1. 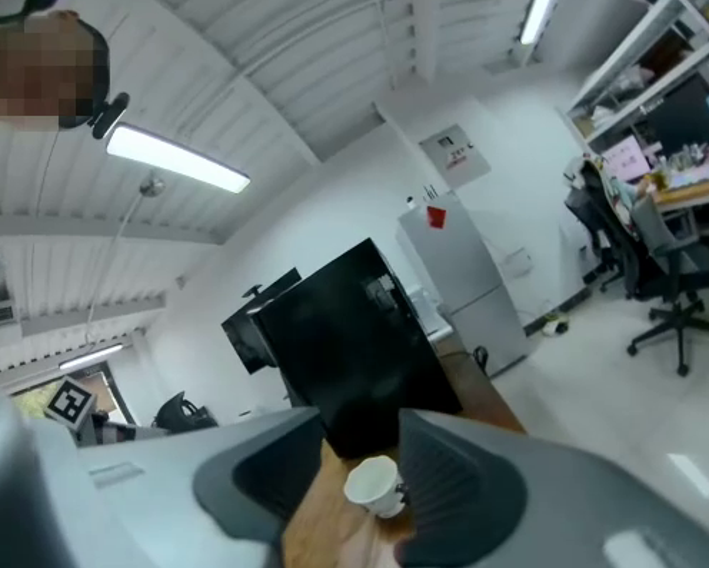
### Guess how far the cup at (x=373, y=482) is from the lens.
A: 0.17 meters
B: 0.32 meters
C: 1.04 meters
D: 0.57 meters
B

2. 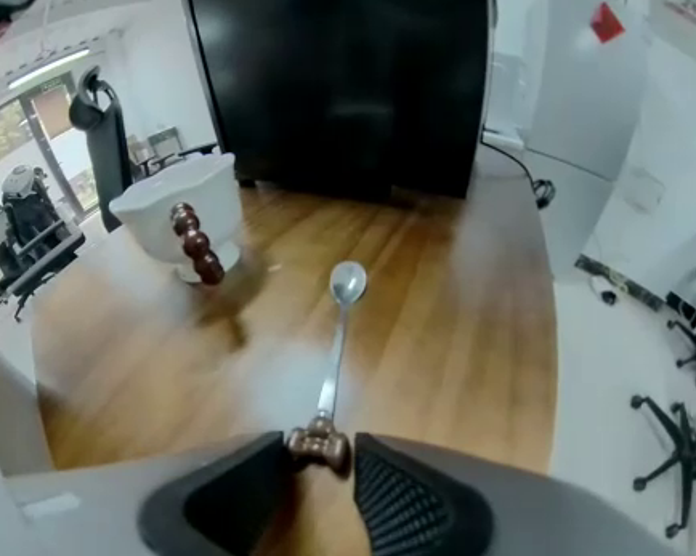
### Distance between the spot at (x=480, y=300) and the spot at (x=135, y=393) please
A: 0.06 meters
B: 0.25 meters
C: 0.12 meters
B

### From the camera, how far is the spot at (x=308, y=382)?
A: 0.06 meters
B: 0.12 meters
B

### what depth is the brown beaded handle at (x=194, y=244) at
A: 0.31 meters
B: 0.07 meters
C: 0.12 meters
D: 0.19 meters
C

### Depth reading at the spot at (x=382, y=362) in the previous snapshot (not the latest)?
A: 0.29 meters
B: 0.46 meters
B

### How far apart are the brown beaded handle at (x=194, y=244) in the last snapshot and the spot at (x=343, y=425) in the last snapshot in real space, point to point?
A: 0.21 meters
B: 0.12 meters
B

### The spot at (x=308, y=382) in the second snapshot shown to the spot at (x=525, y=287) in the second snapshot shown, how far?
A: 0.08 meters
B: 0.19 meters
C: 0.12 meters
B

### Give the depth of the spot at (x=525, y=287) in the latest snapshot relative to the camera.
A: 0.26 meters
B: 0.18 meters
B

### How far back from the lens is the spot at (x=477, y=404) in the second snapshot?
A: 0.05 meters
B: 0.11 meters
B

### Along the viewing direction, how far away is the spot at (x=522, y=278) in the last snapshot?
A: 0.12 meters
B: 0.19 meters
B

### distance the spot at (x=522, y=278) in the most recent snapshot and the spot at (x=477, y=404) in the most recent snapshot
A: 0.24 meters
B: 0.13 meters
B

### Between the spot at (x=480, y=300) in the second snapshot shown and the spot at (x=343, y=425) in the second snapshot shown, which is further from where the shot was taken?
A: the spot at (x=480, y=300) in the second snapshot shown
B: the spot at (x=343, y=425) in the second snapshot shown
A

